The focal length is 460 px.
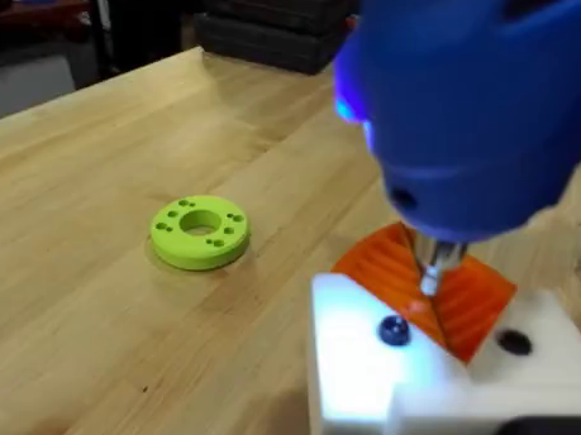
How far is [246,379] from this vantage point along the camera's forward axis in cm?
31.9

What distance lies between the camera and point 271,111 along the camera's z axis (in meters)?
0.666

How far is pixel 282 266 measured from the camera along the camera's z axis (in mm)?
412

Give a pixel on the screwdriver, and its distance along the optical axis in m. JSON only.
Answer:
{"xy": [485, 106], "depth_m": 0.089}

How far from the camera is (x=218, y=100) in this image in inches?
26.99

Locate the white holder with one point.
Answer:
[396,372]

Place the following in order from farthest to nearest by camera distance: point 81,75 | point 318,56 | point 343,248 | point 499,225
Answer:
point 81,75 → point 318,56 → point 343,248 → point 499,225

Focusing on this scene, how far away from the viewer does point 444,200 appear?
0.106 m

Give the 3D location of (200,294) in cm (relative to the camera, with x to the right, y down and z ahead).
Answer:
(-7.4, 6.3, 38.0)

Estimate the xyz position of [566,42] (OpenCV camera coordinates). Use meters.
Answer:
(0.049, -0.031, 0.081)

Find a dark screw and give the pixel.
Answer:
(395, 331)

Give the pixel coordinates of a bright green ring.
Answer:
(200, 232)

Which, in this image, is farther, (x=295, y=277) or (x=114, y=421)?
(x=295, y=277)

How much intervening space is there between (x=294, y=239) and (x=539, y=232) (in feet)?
0.851

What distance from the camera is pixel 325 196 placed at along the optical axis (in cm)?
50.5

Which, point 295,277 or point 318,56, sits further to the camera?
point 318,56

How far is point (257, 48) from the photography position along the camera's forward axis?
2.623ft

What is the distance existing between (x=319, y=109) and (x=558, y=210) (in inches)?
13.56

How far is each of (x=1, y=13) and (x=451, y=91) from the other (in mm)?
1585

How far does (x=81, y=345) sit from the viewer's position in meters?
0.332

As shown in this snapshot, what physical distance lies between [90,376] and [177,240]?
12.9 cm
